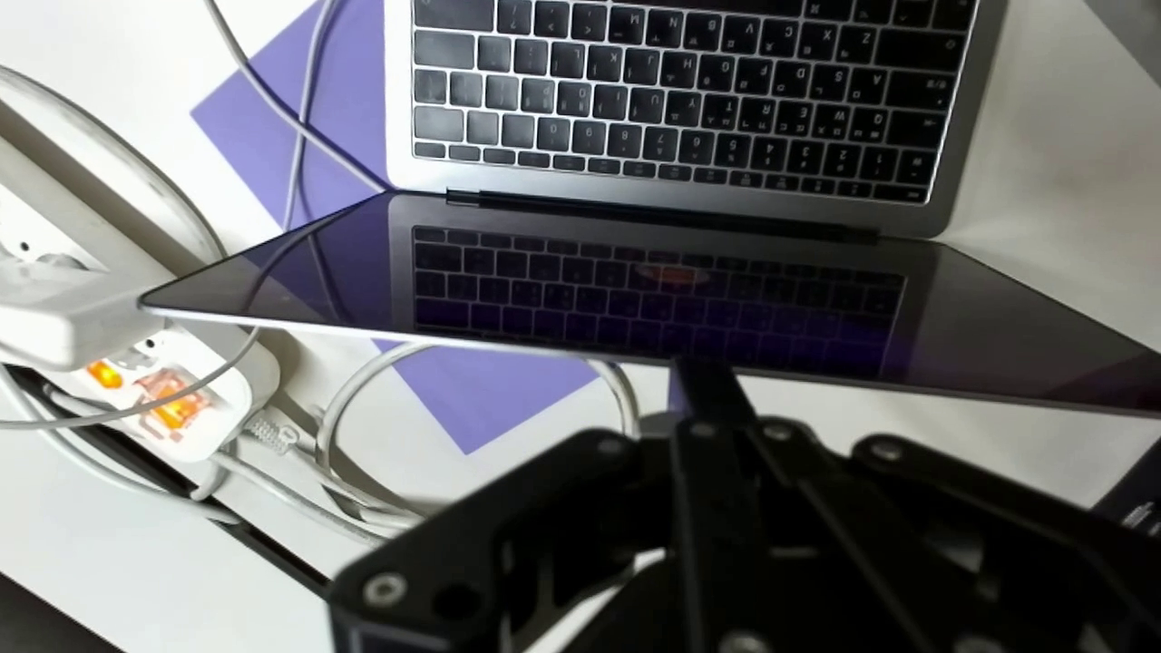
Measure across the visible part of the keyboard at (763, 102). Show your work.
Physical span ~ 27.6 cm
Edges: (414, 102), (952, 102)
Apparent span = 952 - 414 = 538 px
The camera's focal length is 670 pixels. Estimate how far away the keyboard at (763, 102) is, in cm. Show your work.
Depth = focal length * physical span / apparent span = 670 * 27.6 / 538 = 34.4 cm
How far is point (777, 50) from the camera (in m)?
0.332
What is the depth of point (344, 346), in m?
0.416
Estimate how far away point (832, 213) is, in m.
0.356
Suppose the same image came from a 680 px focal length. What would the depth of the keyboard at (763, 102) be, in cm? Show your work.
Depth = focal length * physical span / apparent span = 680 * 27.6 / 538 = 34.9 cm
